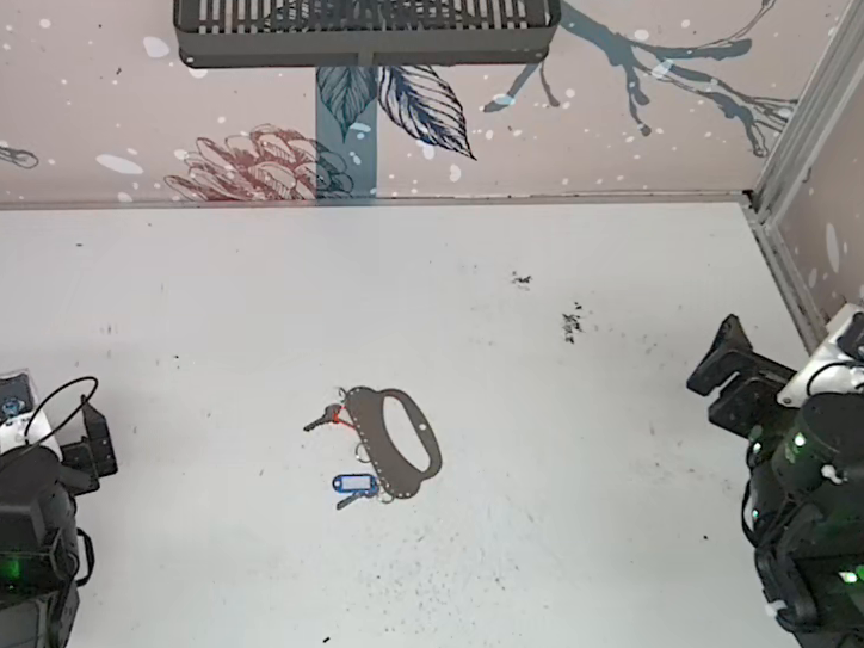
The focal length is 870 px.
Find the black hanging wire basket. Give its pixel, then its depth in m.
(306, 1), 1.107 m
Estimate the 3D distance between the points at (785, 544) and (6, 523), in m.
0.570
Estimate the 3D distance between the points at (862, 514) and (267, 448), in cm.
59.2
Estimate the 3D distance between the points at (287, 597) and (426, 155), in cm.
64.8
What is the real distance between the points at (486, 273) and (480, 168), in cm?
17.5
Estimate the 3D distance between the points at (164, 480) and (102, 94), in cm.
51.9
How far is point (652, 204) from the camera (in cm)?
127.1
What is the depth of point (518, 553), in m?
0.914
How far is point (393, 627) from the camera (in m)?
0.861
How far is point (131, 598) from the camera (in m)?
0.885
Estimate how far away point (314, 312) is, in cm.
112.5
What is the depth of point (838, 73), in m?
1.092
